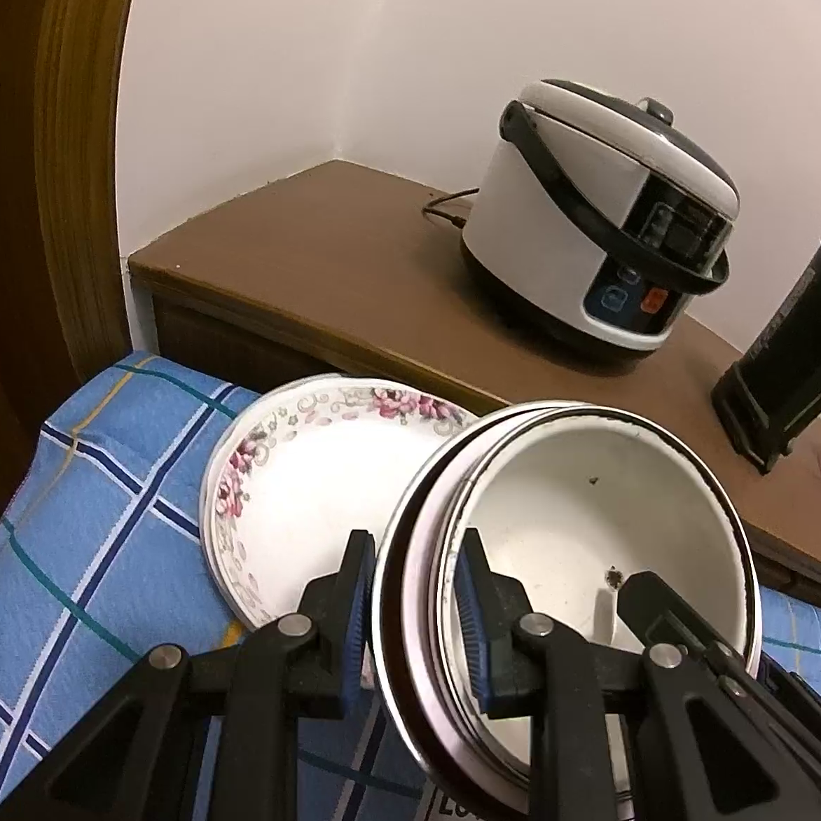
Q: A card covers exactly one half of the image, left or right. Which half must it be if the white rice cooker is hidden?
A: right
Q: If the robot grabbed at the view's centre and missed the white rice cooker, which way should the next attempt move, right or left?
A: right
